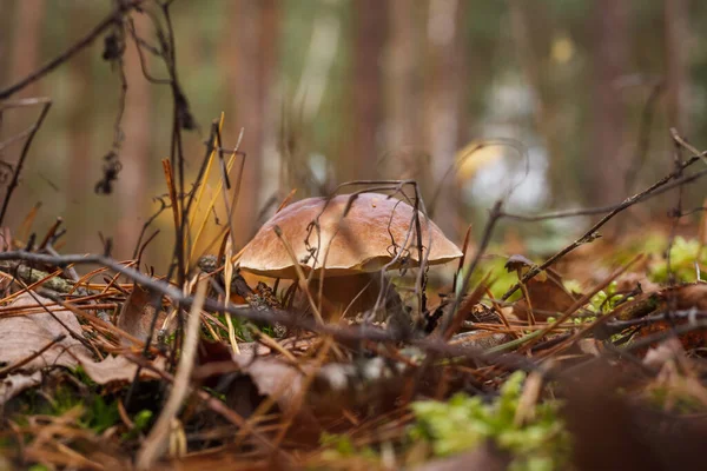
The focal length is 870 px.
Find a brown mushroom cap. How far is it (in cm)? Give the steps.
Location: (343, 238)
Endpoints: (246, 245), (442, 233)
Size in pixels = √((442 - 246)² + (245 - 233)²) = 196 px
Real size ≈ 9.4 cm
Depth = focal length · real size / size in pixels = 870 · 9.4 / 196 = 41.7 cm
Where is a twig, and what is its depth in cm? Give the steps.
Location: (607, 218)
Endpoints: (501, 298), (701, 157)
Size in pixels = √((701 - 501)² + (298 - 157)²) = 245 px
Real size ≈ 11.0 cm
Depth = focal length · real size / size in pixels = 870 · 11.0 / 245 = 39.1 cm
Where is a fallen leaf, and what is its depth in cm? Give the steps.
Location: (544, 298)
Endpoints: (513, 311), (566, 289)
Size in pixels = √((566 - 513)² + (311 - 289)²) = 57 px
Real size ≈ 3.0 cm
Depth = focal length · real size / size in pixels = 870 · 3.0 / 57 = 45.8 cm
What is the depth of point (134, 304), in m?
0.387
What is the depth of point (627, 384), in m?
0.316
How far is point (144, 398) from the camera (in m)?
0.329
